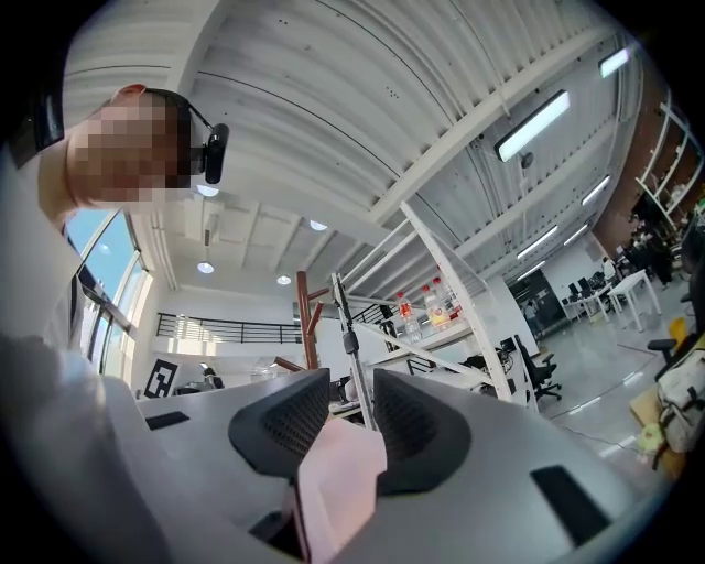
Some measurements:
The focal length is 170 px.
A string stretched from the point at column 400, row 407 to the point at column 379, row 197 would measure 1827 millimeters.
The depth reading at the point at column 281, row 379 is 82 millimeters.
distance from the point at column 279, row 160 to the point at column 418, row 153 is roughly 1209 millimeters
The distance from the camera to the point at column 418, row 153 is 1237 millimeters.
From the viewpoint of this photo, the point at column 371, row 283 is 966 millimeters away.
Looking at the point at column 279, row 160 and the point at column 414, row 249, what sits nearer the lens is the point at column 414, row 249.
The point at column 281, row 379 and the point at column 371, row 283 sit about 899 millimeters from each other.
